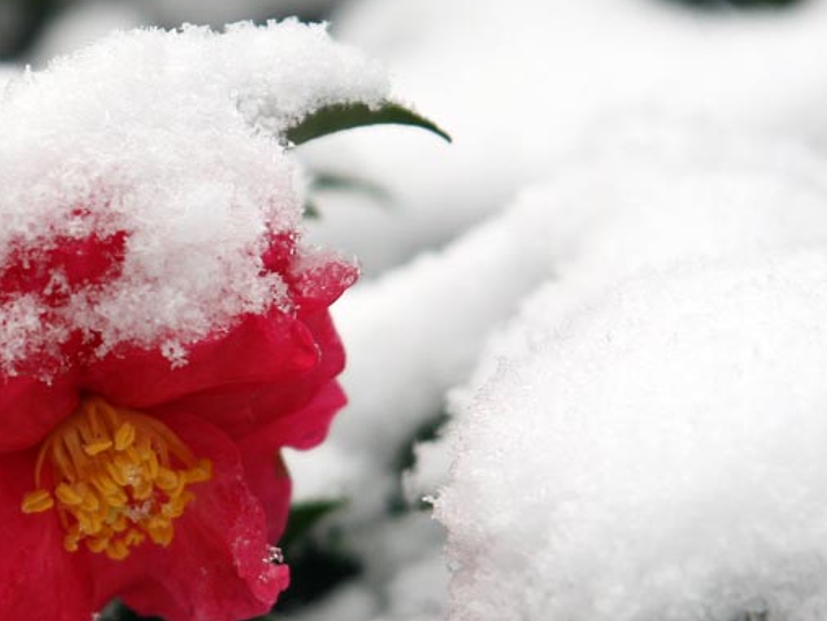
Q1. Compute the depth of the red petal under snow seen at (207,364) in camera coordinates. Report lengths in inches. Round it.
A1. 10 in

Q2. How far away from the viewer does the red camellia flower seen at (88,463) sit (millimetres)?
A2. 270 mm

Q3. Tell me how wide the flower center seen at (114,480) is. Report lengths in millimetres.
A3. 24 mm

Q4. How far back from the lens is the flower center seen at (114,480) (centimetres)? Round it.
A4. 27 cm

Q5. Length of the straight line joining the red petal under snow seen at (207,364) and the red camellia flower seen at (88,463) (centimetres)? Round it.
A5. 2 cm

